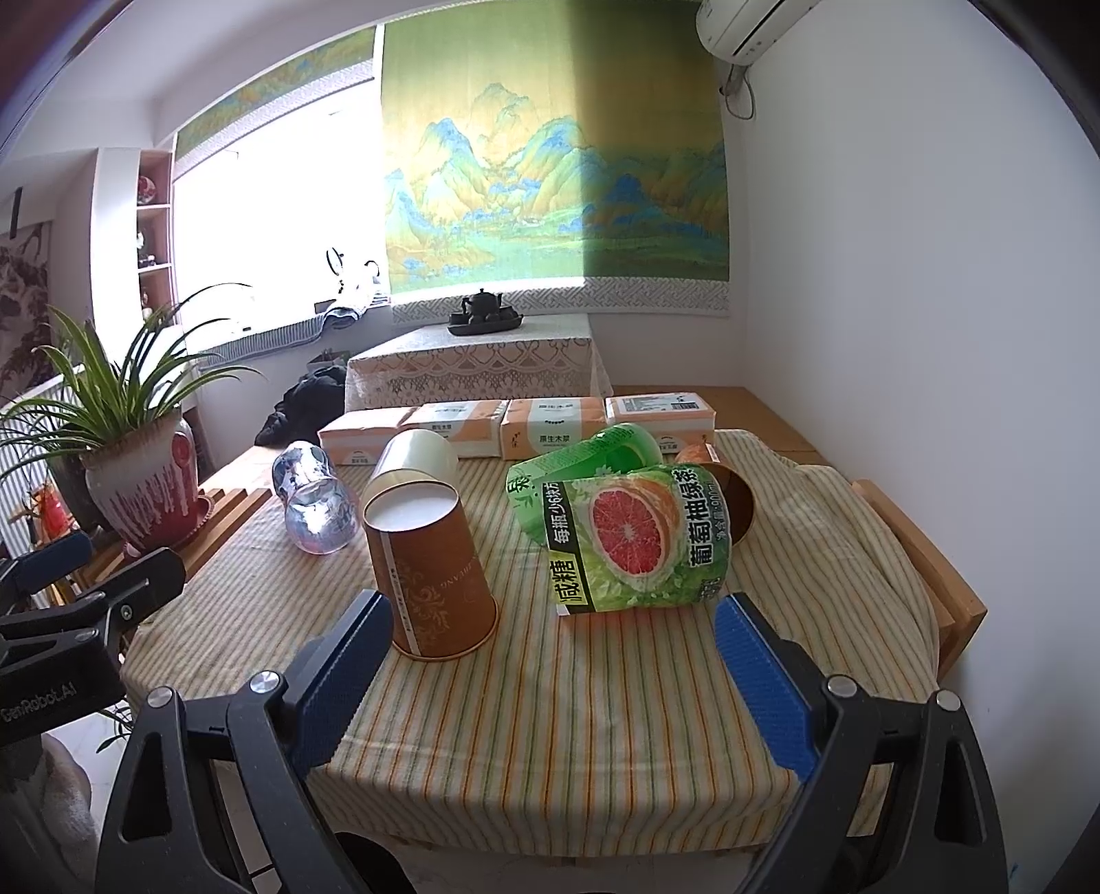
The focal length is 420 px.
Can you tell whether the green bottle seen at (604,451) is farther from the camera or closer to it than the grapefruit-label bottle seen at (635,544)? farther
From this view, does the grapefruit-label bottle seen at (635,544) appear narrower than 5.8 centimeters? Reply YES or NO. NO.
